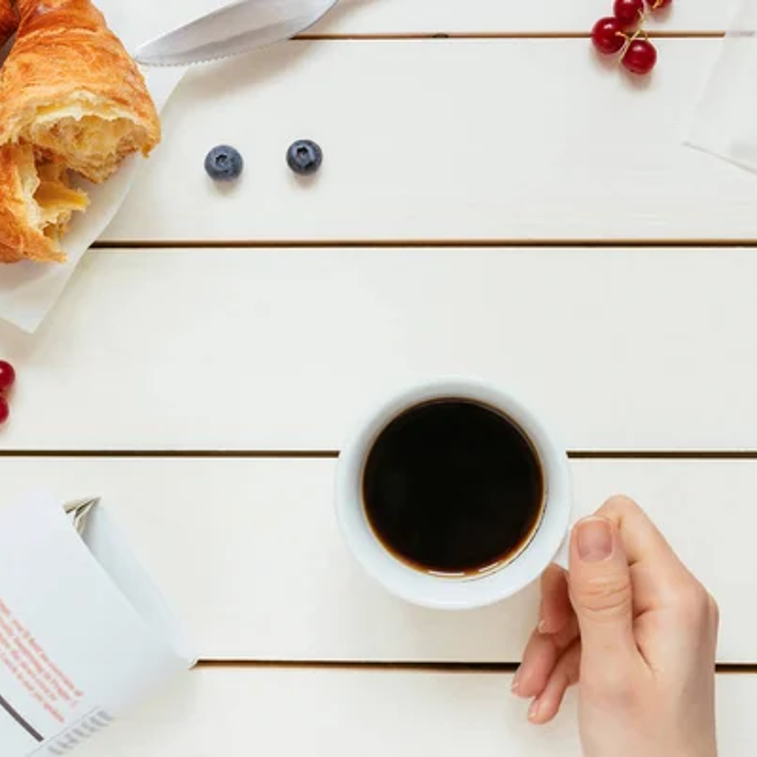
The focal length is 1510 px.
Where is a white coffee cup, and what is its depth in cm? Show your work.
Location: (451, 585)
Endpoints: (335, 477), (566, 530)
Size in the image = sqrt((566 - 335)^2 + (530 - 477)^2) = 237 px
Actual size: about 8.3 cm
Depth = focal length * actual size / size in the image = 1510 * 8.3 / 237 = 52.9 cm
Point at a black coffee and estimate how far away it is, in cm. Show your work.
Location: (453, 487)
Endpoints: (366, 468), (542, 506)
Size in the image = sqrt((542 - 366)^2 + (506 - 468)^2) = 180 px
Actual size: about 6.5 cm
Depth = focal length * actual size / size in the image = 1510 * 6.5 / 180 = 54.5 cm
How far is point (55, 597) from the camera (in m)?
0.545
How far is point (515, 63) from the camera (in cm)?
60.6
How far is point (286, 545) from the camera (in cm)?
59.6
